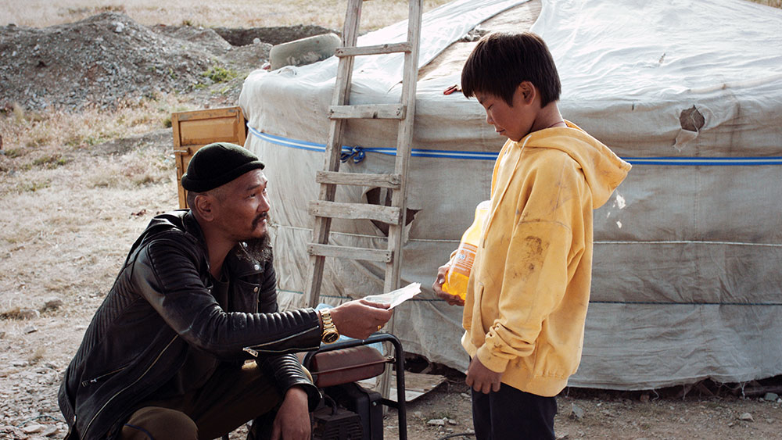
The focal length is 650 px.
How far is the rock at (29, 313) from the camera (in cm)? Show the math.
Edge pixels: (18, 314), (39, 314)
Physical size ≈ 17.2 cm
Size in pixels = 39 - 18 = 21 px
Distance from the camera = focal length · physical size / size in pixels = 650 · 17.2 / 21 = 532.4 cm
